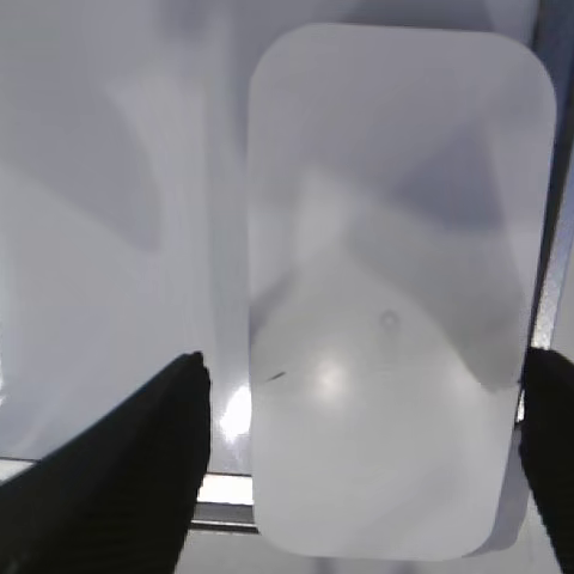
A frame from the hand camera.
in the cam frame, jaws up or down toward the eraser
Up
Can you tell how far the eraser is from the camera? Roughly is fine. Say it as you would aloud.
Five inches
